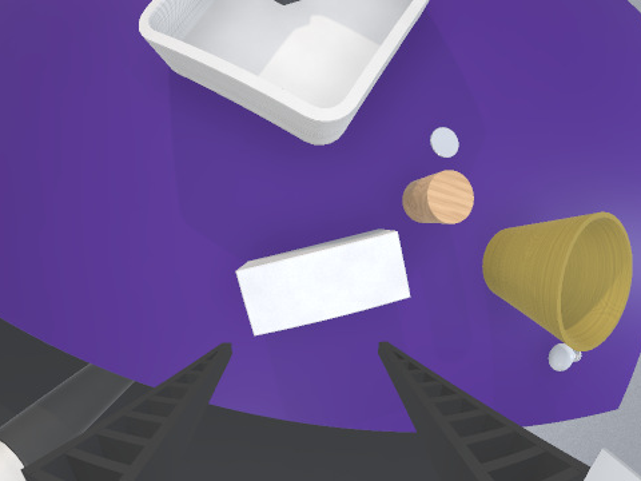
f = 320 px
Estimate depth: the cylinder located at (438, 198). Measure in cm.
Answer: 17.4 centimeters.
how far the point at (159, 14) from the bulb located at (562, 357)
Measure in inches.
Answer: 16.7 inches.
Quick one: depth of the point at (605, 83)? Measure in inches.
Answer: 8.9 inches.
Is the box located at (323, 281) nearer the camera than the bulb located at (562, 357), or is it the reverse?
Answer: The box.
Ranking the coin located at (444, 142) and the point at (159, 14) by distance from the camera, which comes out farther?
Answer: The coin located at (444, 142).
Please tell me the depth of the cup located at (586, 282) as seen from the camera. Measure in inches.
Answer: 6.7 inches.
